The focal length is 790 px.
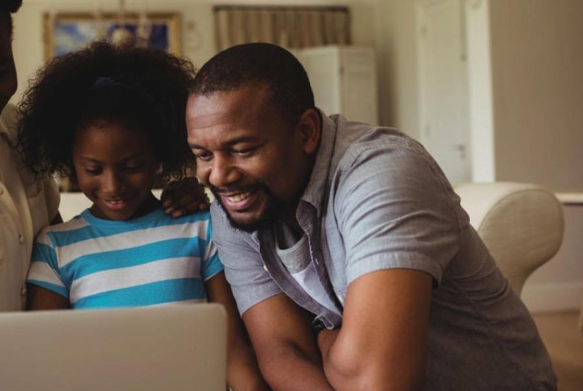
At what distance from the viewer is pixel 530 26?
448 centimetres

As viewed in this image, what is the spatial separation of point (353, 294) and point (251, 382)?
219 mm

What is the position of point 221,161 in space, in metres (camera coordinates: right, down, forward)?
(-0.10, -0.05, 1.12)

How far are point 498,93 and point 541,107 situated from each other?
11.5 inches

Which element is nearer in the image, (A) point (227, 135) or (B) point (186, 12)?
(A) point (227, 135)

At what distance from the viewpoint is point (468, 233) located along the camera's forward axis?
1.19 metres

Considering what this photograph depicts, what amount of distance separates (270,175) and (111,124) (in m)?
0.33

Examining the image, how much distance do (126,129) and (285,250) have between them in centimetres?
35

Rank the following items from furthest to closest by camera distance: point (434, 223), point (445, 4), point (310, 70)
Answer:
point (310, 70)
point (445, 4)
point (434, 223)

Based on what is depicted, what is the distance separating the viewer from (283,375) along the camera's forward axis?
109 cm

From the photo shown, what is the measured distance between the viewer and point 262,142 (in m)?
1.12

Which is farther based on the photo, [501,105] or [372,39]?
[372,39]

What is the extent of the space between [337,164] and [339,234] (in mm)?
106

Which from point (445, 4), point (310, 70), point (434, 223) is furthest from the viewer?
point (310, 70)

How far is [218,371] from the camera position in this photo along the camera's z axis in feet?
2.36

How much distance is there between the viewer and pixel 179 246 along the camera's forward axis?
1288 mm

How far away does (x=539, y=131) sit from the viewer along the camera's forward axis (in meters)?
4.54

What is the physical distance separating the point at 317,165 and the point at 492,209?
788mm

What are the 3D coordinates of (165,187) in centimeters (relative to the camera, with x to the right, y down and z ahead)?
(-24, -2, 147)

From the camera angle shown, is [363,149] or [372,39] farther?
[372,39]

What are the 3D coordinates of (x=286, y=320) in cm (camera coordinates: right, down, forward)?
(-1, 18, 117)

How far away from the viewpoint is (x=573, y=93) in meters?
4.60

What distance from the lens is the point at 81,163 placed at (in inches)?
51.5
